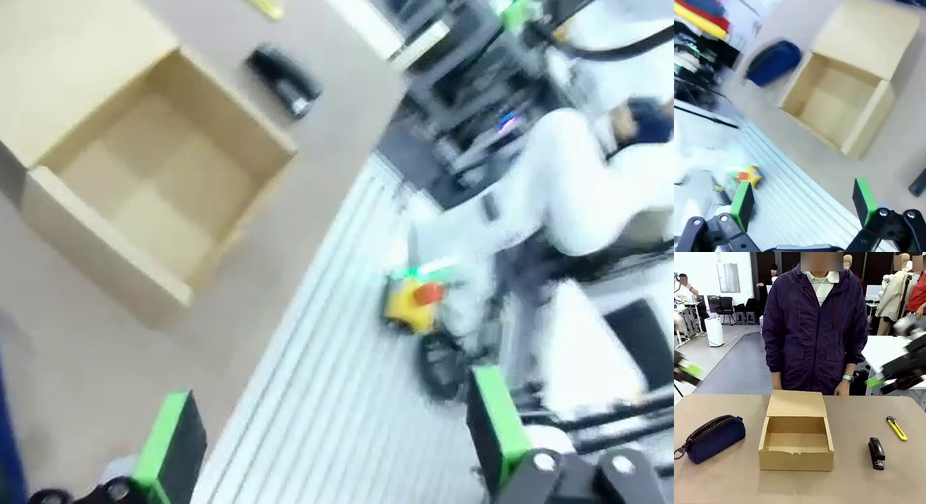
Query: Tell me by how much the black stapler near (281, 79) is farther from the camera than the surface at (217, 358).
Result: Around 6.7 inches.
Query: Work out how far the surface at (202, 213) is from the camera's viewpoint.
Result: Around 21.7 inches.
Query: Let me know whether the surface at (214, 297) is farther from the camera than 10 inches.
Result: Yes.
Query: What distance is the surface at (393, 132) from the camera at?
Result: Around 96.7 inches.
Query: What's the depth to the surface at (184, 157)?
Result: Around 22.0 inches.
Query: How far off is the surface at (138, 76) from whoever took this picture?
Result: Around 17.8 inches.
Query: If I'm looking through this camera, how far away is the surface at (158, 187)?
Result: Around 20.6 inches.
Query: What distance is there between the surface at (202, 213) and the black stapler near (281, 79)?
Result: Around 9.8 inches.
